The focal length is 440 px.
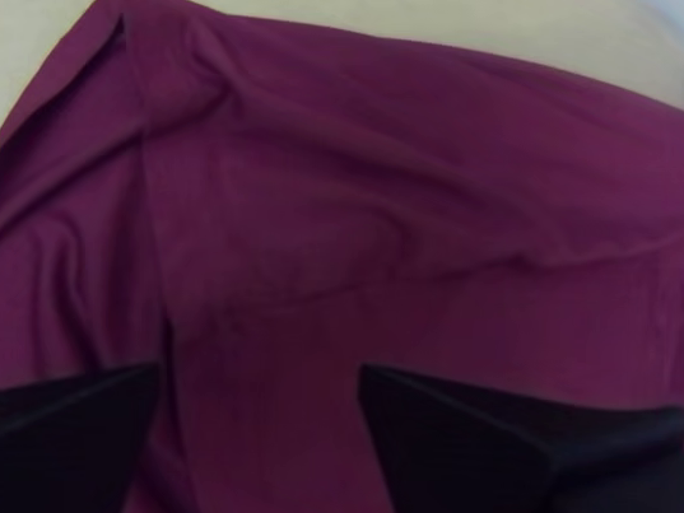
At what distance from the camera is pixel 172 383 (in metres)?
0.144

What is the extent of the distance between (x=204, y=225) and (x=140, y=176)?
31mm

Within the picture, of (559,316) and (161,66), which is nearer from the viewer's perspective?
(161,66)

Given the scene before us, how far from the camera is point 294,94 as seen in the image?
17.2 centimetres

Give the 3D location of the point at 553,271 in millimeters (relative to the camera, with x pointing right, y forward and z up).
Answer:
(116, 219, -8)

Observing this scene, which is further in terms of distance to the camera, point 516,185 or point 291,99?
point 516,185

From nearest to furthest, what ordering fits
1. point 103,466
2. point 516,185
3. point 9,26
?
point 103,466 → point 9,26 → point 516,185

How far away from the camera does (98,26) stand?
144 millimetres

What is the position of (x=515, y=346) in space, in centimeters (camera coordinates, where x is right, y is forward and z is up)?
(8.3, 19.4, -4.1)

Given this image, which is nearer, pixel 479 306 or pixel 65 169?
pixel 65 169

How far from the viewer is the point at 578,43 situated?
0.287 m

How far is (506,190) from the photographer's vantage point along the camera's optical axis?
207 millimetres

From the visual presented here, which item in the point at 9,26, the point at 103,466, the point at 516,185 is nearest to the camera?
the point at 103,466

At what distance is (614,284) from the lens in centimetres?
24.0

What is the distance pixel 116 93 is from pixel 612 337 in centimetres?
29.6

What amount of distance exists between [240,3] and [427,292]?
0.156 meters

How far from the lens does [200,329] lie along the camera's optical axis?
150mm

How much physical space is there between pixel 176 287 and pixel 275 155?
0.206 feet

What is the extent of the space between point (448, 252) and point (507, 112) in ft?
0.288

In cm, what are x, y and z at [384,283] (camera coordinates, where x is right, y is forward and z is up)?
(1.7, 17.2, -1.0)

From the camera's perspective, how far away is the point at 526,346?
0.197m

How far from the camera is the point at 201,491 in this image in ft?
0.461

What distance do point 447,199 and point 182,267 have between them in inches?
4.64
